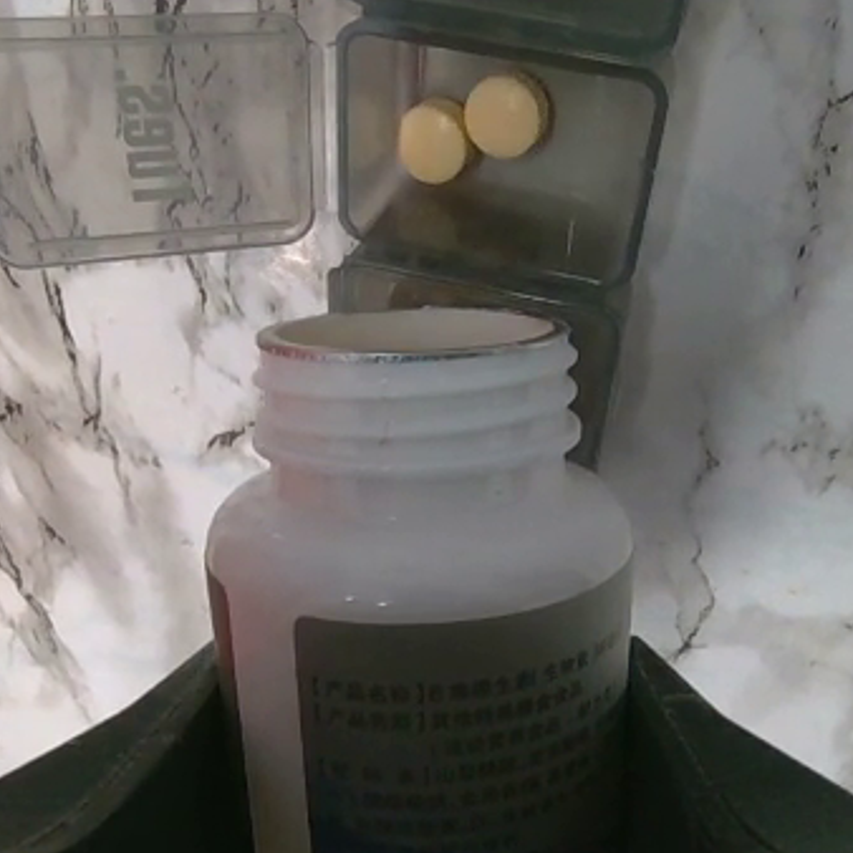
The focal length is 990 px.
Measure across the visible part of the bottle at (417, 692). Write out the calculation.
Real size ≈ 4.4 cm
Edges: (225, 692), (622, 692)
Apparent size = 622 − 225 = 397 px
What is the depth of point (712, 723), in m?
0.100
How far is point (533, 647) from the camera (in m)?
0.100
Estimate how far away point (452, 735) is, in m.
0.100
